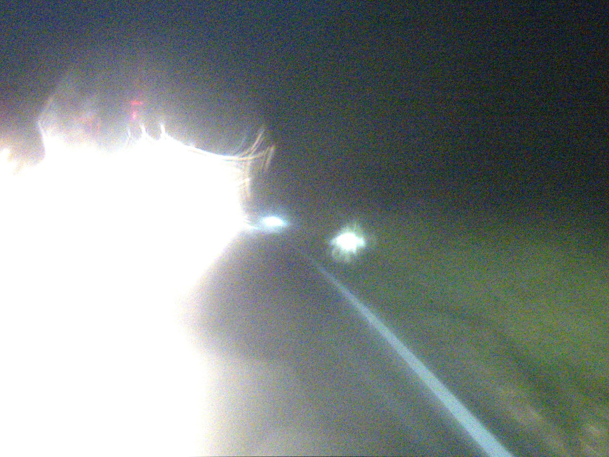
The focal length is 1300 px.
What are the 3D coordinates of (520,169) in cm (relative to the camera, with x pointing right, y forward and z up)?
(511, 3096, 138)

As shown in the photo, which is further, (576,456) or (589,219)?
(589,219)

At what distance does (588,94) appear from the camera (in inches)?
882

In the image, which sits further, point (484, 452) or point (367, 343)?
point (367, 343)

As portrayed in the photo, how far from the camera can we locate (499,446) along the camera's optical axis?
27.6 ft

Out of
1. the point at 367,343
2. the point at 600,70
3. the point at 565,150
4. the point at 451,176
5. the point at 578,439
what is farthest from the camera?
the point at 451,176

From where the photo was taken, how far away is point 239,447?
819 cm

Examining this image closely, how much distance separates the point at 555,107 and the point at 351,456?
20.0m

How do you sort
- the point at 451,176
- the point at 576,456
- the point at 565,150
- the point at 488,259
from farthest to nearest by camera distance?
the point at 451,176, the point at 565,150, the point at 488,259, the point at 576,456

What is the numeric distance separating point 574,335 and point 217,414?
563 centimetres

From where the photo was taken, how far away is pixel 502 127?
34793 mm

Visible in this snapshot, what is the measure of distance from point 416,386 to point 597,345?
107 inches

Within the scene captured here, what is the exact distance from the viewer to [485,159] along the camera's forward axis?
131ft

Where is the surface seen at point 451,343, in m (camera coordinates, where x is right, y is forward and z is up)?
(1.61, 14.32, -1.25)

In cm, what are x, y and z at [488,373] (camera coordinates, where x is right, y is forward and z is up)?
(167, 1184, -130)

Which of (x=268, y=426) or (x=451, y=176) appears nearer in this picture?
(x=268, y=426)

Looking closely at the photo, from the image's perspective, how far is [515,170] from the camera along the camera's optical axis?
3184 cm

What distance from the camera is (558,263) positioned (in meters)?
19.5

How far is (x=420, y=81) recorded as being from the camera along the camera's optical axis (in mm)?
51883

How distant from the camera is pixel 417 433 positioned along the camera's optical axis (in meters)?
8.91

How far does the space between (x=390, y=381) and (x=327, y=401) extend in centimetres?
133

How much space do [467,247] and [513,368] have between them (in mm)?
16387

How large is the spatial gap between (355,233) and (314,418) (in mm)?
22962
